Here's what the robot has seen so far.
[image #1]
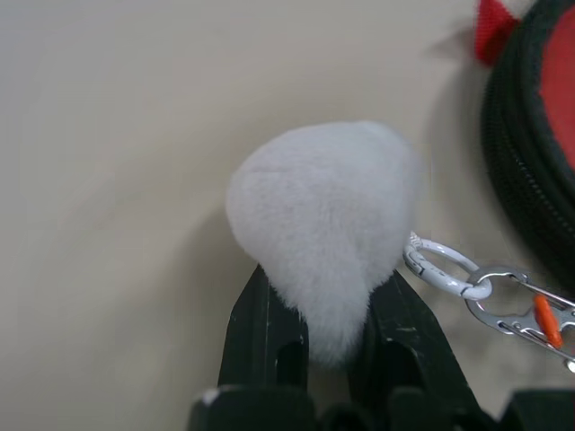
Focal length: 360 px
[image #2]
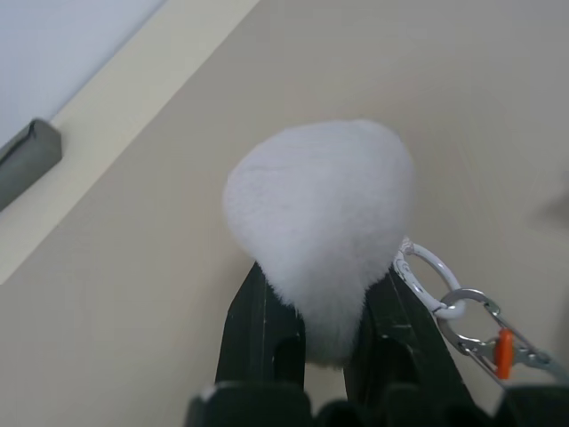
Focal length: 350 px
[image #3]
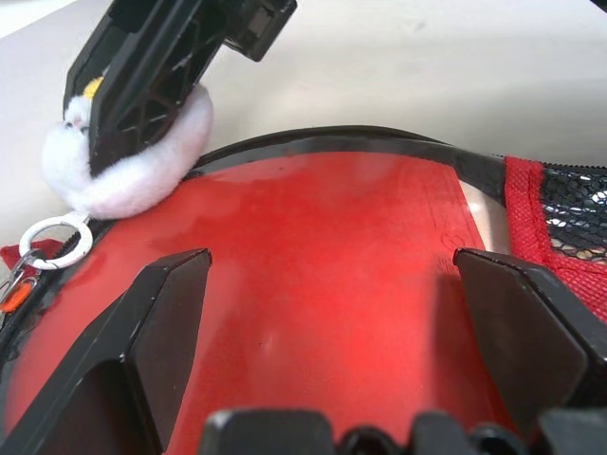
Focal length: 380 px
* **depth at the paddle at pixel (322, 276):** 11.5 cm
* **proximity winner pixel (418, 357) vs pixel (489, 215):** Pixel (418, 357)
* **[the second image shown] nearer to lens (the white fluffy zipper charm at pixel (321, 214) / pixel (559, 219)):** The white fluffy zipper charm at pixel (321, 214)
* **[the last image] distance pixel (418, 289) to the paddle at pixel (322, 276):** 2.8 cm
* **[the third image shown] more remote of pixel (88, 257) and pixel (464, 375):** Pixel (88, 257)
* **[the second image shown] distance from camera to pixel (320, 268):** 6.2 cm
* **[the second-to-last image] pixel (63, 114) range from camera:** 41.0 cm
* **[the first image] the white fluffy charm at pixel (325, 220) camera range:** 6.6 cm
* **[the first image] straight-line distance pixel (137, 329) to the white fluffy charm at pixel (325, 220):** 6.1 cm
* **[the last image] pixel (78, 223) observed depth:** 14.1 cm
